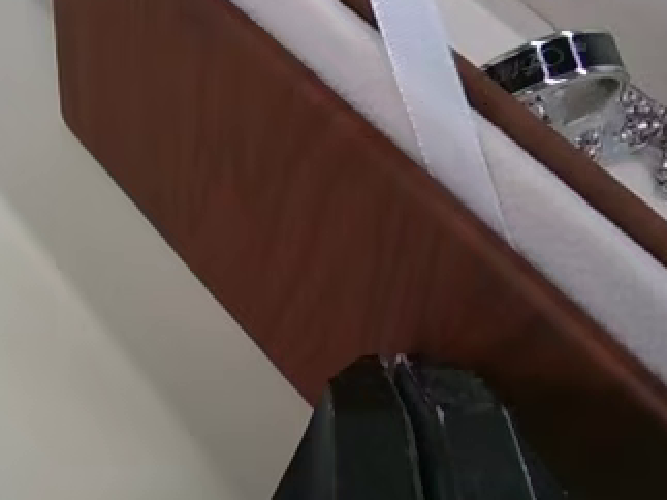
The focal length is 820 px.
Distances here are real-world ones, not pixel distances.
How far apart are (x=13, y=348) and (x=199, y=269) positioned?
0.105 feet

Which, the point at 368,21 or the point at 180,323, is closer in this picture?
the point at 368,21

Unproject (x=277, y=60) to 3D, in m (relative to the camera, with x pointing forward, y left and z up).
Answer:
(0.097, 0.007, 0.022)

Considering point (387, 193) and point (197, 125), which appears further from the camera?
point (197, 125)

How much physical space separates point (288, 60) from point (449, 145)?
0.076 ft

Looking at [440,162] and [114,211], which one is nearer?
[440,162]

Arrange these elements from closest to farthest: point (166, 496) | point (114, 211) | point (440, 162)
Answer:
point (440, 162) < point (166, 496) < point (114, 211)

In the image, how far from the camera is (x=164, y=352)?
124 millimetres

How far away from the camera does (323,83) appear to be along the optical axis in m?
0.094

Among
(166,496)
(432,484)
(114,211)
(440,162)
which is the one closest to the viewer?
(432,484)

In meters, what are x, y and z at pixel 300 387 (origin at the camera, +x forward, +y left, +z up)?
(0.125, 0.005, -0.021)

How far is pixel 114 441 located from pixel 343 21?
0.065 metres

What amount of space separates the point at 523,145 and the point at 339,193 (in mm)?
23

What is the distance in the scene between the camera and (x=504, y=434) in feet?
0.232

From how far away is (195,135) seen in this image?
0.391 ft

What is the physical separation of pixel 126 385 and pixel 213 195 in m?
0.031

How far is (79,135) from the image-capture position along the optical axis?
15.0 centimetres

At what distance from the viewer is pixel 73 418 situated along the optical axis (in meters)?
0.115

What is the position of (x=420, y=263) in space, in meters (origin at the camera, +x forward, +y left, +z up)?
(0.091, -0.010, -0.002)

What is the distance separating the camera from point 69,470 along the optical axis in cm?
11.0

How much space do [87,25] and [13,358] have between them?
0.178 ft

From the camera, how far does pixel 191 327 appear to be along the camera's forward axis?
12.7cm

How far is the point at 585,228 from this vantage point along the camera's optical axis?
79 mm
